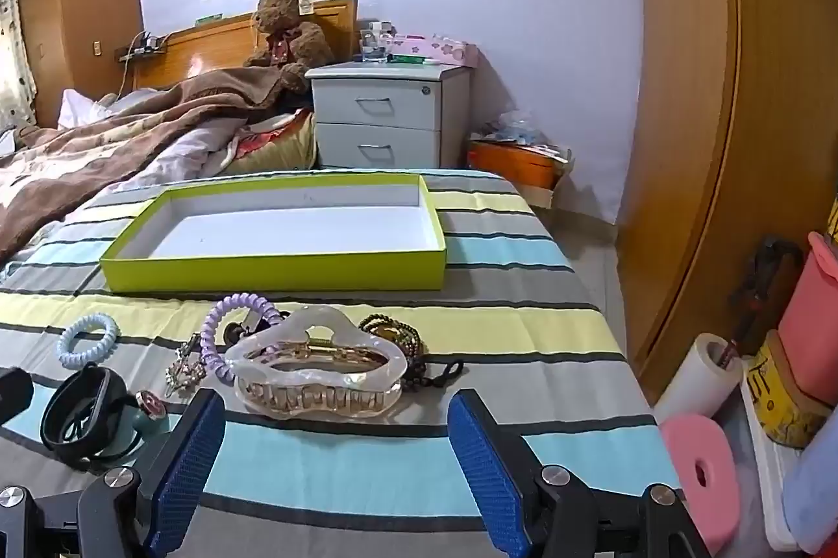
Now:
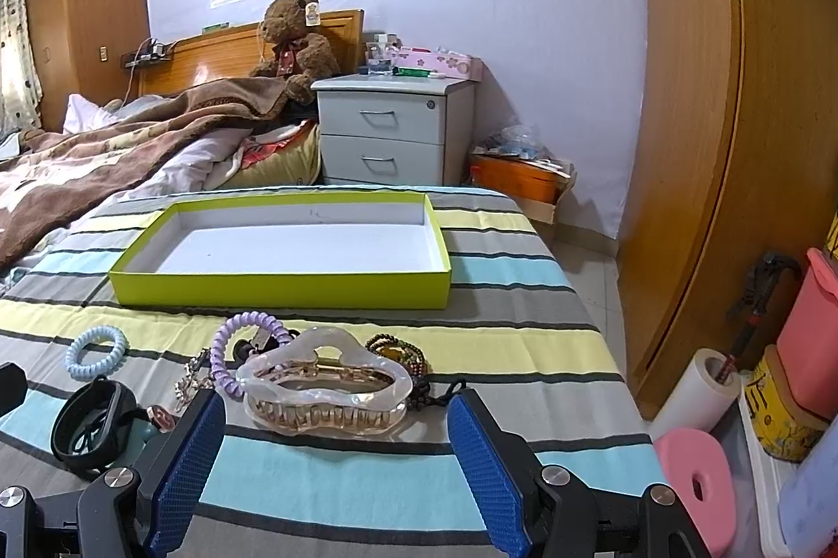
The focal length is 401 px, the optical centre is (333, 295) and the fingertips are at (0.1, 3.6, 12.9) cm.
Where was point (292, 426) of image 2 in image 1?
[284, 409]
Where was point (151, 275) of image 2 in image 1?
[142, 261]
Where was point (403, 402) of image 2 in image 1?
[398, 383]
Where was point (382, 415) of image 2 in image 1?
[375, 396]
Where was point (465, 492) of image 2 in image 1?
[464, 476]
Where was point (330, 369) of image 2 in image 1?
[323, 350]
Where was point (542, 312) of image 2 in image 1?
[541, 291]
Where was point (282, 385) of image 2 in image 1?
[274, 366]
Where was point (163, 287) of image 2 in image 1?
[154, 272]
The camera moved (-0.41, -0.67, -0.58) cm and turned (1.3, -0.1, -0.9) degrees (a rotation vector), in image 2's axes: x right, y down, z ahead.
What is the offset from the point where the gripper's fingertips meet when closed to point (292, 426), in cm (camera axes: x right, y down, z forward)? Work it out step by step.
Match in image 1: (284, 409)
Lens distortion: small
With the camera's turn undone = (284, 409) rotated by (-1.3, 0.1, 0.9) degrees = (283, 418)
Parallax in x = 283 - 292 = -9 px, too small to triangulate
Estimated depth: about 20.5 cm
Right of the camera: about -2.2 cm
Down from the camera: about 7.0 cm
Offset = (right, down, depth) - fingertips = (-2.2, 7.0, 20.5) - (0.1, 3.6, 12.9) = (-2.3, 3.4, 7.6) cm
Between the fingers? no
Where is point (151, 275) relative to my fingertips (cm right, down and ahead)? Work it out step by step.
Match in image 1: (142, 261)
Lens distortion: small
With the camera's turn undone = (142, 261) rotated by (-1.3, 0.1, 0.9) degrees = (144, 267)
Parallax in y = 267 - 275 = -8 px, too small to triangulate
Estimated depth: about 29.2 cm
Right of the camera: about -14.3 cm
Down from the camera: about -1.5 cm
Offset = (right, down, depth) - fingertips = (-14.3, -1.5, 29.2) - (0.1, 3.6, 12.9) = (-14.4, -5.1, 16.3) cm
Between the fingers? no
